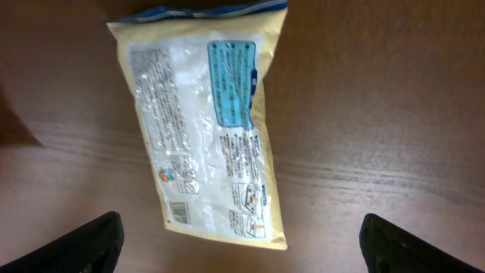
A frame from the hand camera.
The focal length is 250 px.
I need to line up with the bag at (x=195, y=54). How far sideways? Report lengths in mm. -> 31mm left.
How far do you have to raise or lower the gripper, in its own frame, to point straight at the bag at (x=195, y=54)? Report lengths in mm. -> 52mm up.
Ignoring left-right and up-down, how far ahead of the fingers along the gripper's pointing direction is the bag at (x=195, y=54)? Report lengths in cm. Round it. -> 10cm.
